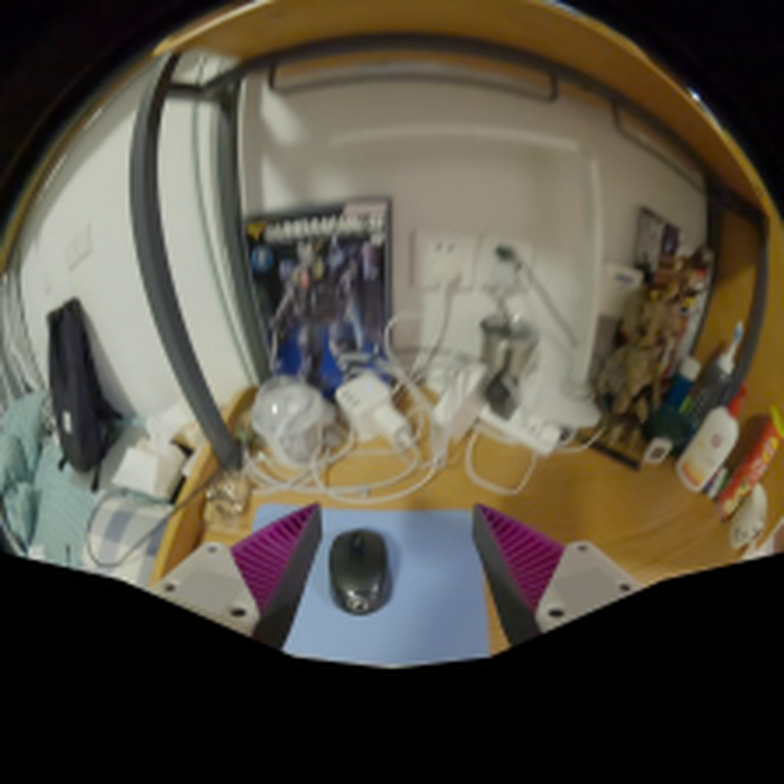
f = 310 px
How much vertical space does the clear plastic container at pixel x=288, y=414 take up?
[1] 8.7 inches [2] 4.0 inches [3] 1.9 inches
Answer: 2
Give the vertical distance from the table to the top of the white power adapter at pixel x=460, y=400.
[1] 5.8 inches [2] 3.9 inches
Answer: 2
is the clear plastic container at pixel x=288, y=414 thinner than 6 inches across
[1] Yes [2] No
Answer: 1
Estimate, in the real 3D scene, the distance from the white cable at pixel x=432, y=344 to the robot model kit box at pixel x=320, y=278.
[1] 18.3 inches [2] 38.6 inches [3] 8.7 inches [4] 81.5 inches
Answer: 3
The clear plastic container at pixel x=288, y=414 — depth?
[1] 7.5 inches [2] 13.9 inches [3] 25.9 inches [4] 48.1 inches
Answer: 2
